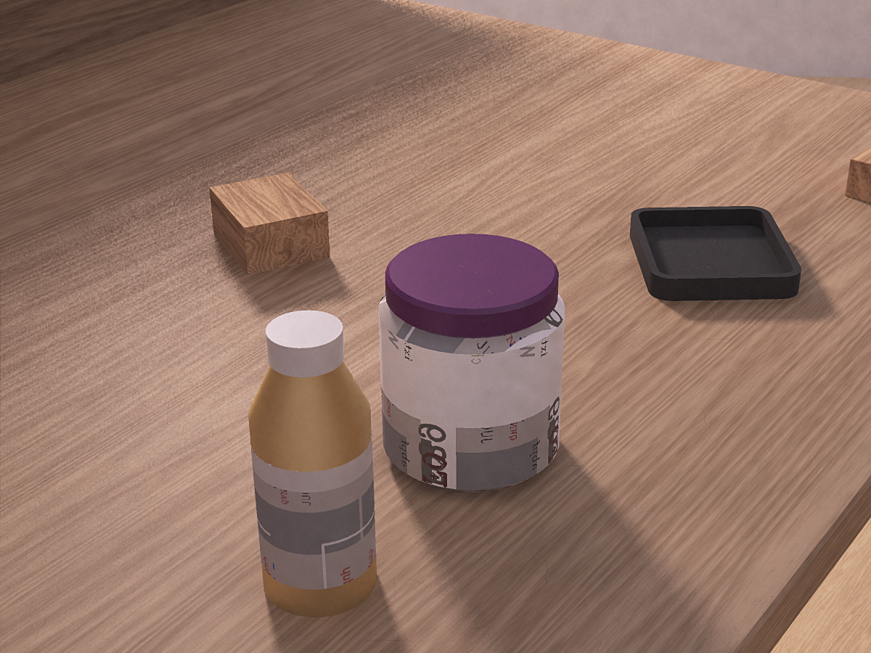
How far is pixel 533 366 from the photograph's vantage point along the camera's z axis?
61.8 centimetres

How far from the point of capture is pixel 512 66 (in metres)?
1.190

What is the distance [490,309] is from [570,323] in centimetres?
19.8

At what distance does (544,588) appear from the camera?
1.926ft

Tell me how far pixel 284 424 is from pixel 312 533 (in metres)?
0.050

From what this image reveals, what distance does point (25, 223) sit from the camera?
915 mm

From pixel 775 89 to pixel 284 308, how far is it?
52.6 centimetres

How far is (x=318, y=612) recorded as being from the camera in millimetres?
571

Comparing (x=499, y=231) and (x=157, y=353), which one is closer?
(x=157, y=353)

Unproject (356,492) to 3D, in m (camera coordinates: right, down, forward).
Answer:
(-0.032, 0.067, 0.551)

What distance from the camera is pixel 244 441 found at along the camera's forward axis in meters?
0.687

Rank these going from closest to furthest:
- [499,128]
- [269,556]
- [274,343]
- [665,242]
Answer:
[274,343] < [269,556] < [665,242] < [499,128]

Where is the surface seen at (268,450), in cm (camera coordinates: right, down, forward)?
(-6.5, 4.9, 53.7)

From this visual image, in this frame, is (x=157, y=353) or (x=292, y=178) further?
(x=292, y=178)

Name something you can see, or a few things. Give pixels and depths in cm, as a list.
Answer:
- tray (713, 254): 86.0 cm
- block (269, 223): 83.7 cm

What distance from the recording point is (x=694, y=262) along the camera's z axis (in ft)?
2.789

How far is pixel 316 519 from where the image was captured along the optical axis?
547mm

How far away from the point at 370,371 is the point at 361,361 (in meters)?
0.012
